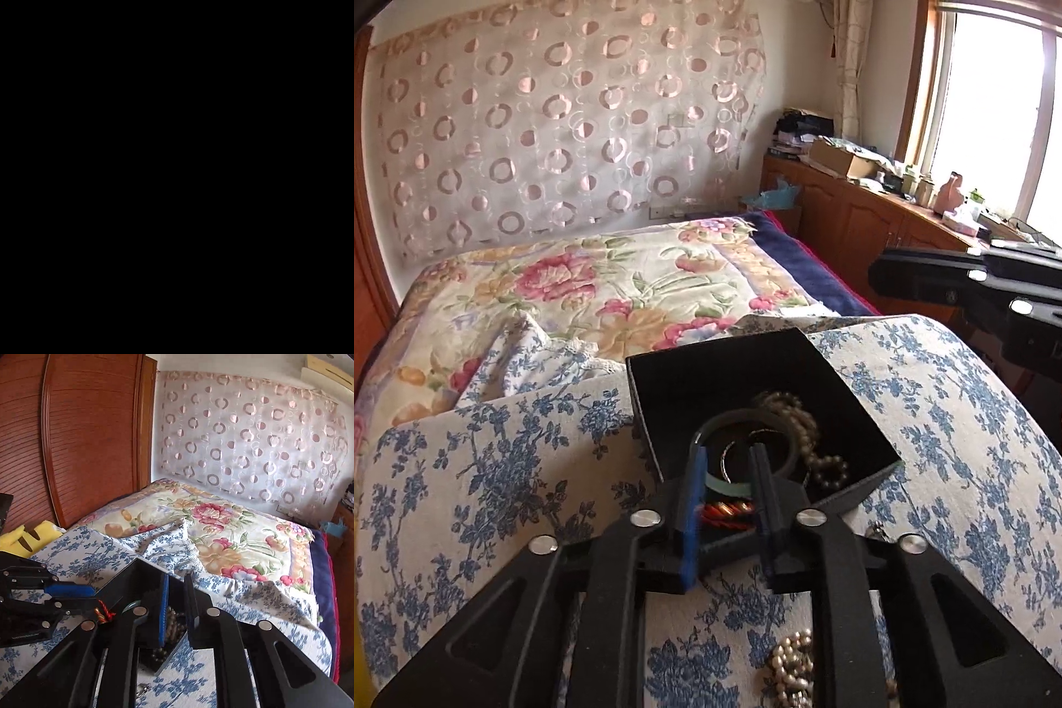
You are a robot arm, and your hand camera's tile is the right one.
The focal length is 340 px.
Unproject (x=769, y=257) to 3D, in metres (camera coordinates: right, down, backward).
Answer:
(0.216, -0.342, -1.134)

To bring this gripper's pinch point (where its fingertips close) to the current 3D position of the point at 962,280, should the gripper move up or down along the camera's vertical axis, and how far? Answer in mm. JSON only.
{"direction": "up", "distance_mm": 70}

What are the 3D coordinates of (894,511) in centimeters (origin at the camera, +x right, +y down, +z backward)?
(13.0, 10.9, -18.8)

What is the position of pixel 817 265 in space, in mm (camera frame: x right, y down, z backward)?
(378, -316, -1097)

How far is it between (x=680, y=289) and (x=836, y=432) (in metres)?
0.766

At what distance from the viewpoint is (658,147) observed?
165.8cm

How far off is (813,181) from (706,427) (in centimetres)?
180.7

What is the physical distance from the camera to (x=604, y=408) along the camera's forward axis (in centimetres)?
24.6

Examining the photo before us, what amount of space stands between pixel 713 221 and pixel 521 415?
1.262 m

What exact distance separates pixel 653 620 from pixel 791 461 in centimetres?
12.8

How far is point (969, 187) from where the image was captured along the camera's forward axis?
1050 millimetres

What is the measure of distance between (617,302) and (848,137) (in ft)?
5.786

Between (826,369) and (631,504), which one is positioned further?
(826,369)

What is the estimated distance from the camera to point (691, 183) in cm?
185.5

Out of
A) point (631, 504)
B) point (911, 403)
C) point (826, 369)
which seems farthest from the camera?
point (911, 403)

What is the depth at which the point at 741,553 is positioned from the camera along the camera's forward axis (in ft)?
0.499

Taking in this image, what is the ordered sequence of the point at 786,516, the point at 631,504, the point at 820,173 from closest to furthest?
1. the point at 786,516
2. the point at 631,504
3. the point at 820,173

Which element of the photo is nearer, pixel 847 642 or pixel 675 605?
pixel 847 642

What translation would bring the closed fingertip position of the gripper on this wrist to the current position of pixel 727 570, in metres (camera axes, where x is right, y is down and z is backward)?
(0.002, 0.082, -0.033)

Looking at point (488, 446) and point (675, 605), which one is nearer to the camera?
point (675, 605)

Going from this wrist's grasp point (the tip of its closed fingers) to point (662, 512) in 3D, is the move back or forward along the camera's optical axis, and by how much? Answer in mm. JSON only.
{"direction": "back", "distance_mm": 50}

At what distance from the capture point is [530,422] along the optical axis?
22.9cm

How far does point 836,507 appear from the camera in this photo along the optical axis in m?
0.161

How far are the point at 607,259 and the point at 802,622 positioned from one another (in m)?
1.089

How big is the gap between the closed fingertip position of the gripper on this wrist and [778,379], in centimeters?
13.5

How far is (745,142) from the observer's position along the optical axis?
1795 mm

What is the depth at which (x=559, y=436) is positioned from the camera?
0.223 metres
